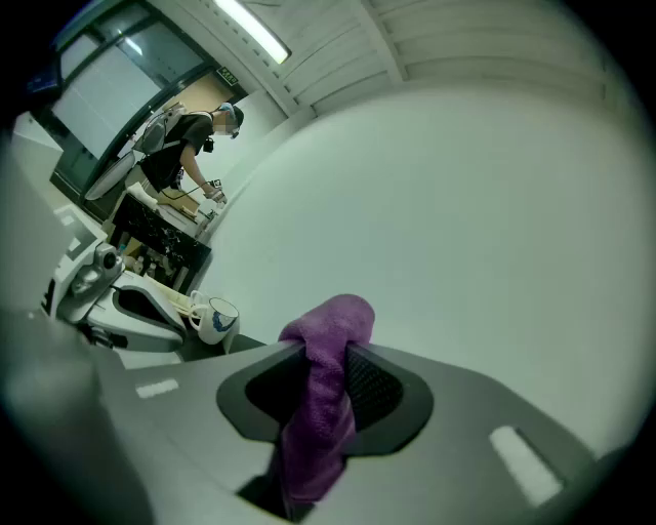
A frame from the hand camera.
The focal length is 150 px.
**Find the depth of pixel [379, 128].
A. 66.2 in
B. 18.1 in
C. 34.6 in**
B. 18.1 in

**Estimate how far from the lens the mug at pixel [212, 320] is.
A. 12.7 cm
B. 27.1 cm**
B. 27.1 cm

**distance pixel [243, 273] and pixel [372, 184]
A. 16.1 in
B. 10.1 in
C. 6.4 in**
A. 16.1 in

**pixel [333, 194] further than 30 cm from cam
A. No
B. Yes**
B. Yes

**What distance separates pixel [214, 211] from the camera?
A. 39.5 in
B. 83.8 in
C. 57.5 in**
A. 39.5 in

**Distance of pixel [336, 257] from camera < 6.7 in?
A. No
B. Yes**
A. No

